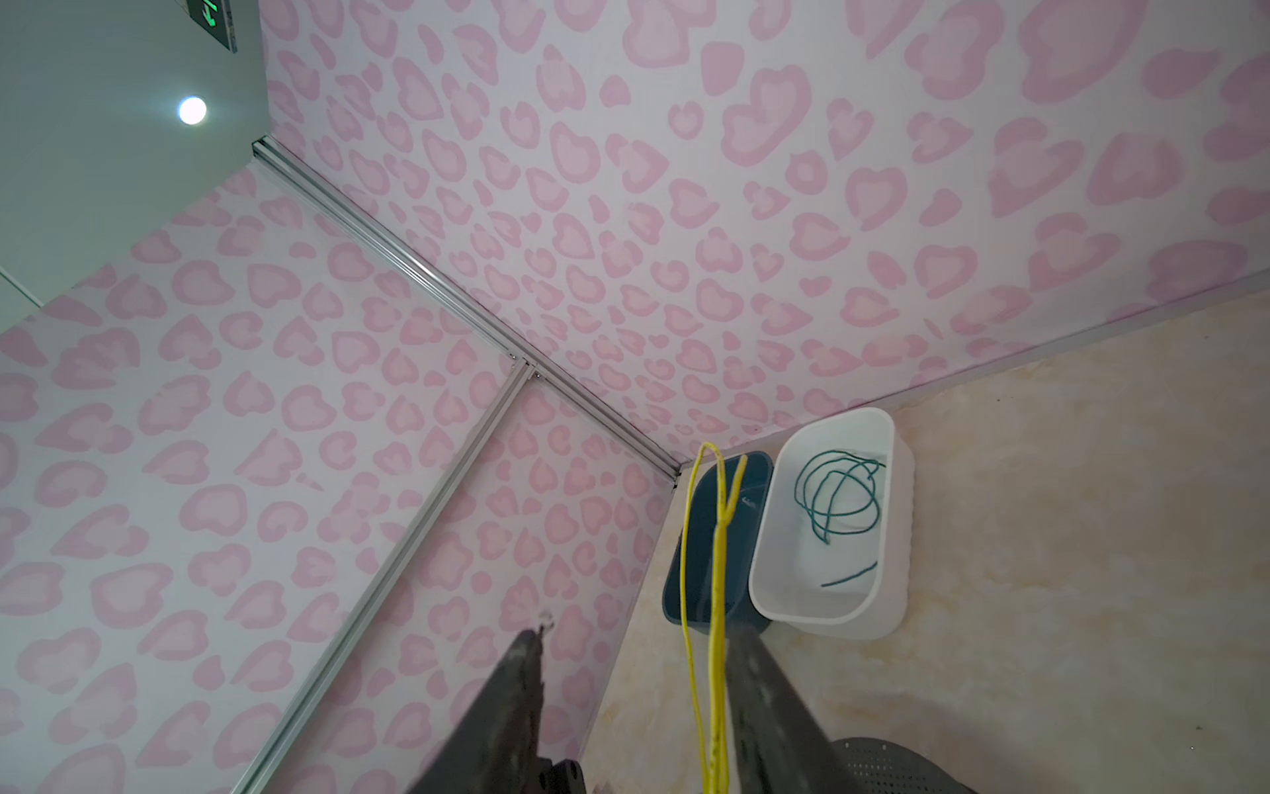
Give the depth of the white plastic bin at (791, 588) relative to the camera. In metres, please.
0.543 m
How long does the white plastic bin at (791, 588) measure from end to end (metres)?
0.252 m
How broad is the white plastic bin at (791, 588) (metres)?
0.167 m
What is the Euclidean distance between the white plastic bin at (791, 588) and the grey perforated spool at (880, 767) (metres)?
0.225 m
